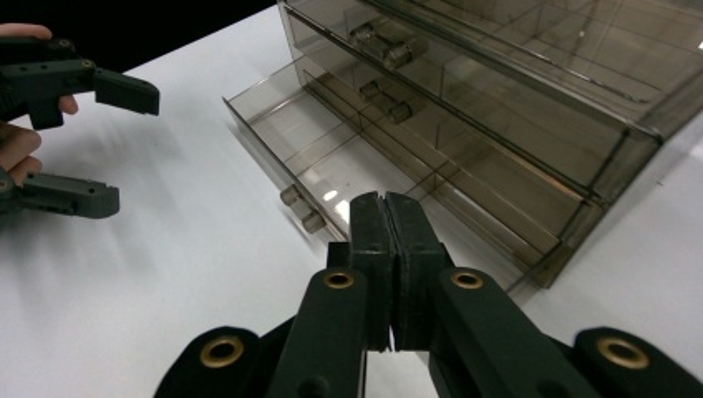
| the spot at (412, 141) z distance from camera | 0.208 m |
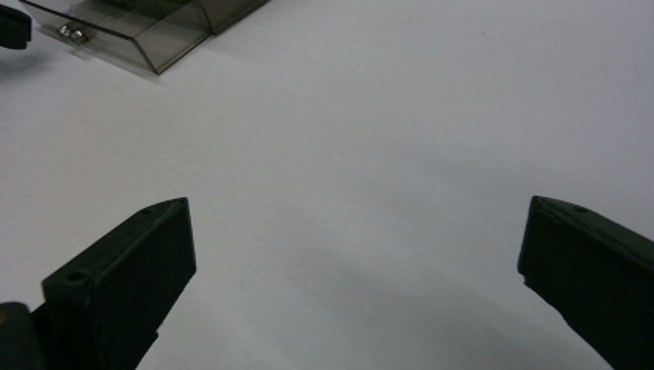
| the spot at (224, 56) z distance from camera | 0.264 m |
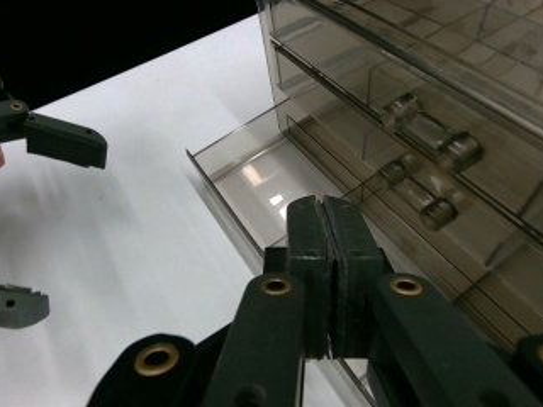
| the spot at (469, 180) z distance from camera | 0.121 m |
